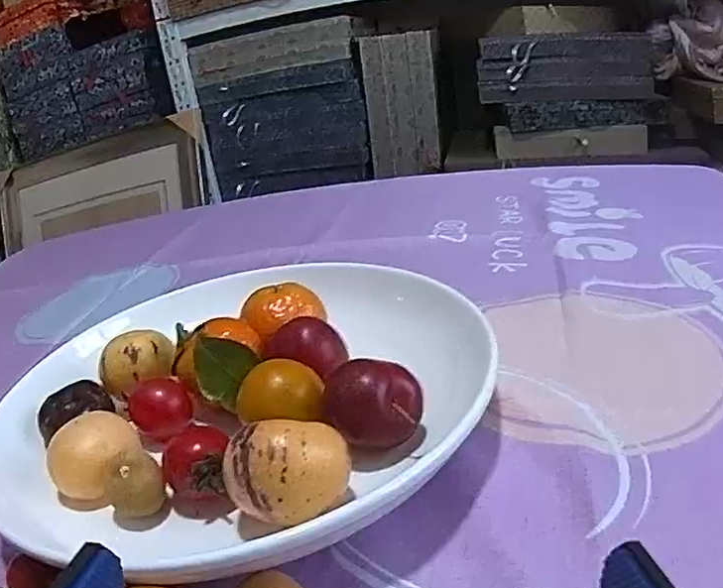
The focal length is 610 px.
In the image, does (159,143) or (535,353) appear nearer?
(535,353)

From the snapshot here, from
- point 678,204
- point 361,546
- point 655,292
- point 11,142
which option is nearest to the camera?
point 361,546

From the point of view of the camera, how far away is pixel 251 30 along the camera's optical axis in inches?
54.61

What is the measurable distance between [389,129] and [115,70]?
763 mm

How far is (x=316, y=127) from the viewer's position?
142.7 centimetres

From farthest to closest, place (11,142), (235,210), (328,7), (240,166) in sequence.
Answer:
(11,142), (240,166), (328,7), (235,210)

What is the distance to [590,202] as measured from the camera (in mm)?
557

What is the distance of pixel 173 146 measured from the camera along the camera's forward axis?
139.0cm

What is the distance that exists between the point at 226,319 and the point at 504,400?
0.474 ft

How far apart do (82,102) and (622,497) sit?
170.9 centimetres

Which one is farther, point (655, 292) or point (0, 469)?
point (655, 292)

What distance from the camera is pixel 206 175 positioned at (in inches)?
57.66

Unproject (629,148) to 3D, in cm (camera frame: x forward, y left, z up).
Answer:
(127.4, -60.5, 34.9)

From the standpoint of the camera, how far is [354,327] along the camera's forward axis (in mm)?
359

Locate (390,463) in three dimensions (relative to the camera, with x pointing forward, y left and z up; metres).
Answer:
(0.242, -0.012, -0.069)

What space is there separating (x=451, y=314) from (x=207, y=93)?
4.276 feet

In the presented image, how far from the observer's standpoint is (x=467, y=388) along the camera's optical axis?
259 millimetres

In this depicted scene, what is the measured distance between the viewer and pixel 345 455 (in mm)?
209

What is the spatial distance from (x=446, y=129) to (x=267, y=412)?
4.241 ft

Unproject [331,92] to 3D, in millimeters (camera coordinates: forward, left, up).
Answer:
(1388, 69, 479)

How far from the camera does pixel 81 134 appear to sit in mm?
1574

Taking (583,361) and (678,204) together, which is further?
(678,204)

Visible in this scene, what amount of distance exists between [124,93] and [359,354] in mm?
1451
